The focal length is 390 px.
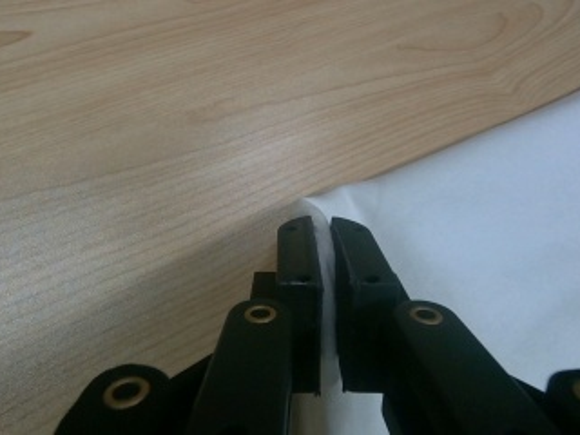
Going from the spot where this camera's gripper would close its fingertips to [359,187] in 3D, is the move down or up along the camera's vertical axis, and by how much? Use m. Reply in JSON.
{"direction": "up", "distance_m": 0.019}

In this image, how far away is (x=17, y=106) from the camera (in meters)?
0.124

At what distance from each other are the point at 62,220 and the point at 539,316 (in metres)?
0.168

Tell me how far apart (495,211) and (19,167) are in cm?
17.9

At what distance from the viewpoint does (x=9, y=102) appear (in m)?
0.124

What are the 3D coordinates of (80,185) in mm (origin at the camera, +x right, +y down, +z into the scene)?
(-65, -10, 121)

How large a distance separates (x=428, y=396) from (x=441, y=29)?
21.6cm

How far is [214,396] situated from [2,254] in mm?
89

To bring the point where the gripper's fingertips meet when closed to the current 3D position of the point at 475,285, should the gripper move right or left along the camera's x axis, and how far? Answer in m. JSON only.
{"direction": "right", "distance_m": 0.060}

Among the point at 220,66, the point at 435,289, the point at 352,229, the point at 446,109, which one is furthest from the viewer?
the point at 446,109

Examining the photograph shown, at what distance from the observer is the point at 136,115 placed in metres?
0.137

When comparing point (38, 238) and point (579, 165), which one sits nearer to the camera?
point (38, 238)

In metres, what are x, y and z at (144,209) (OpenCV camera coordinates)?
(-0.046, -0.003, 0.124)

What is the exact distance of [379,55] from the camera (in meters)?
0.191

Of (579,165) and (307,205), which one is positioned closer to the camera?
(307,205)

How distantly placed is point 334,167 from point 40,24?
0.120m

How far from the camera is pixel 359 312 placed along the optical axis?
7.6 centimetres

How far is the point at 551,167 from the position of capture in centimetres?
19.3

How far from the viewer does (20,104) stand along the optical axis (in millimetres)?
125

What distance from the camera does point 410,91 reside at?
187mm

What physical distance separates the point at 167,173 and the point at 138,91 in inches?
1.38

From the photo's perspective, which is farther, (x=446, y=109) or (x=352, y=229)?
(x=446, y=109)

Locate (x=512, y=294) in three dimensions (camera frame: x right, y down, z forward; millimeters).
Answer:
(83, 29, 149)

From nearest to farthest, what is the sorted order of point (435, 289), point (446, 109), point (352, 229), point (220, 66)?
point (352, 229) → point (435, 289) → point (220, 66) → point (446, 109)

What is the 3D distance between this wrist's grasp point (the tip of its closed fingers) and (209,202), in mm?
41

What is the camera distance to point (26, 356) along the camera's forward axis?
9.9 centimetres

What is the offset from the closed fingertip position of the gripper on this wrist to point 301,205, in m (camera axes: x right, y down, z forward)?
(-0.003, -0.012, 0.025)
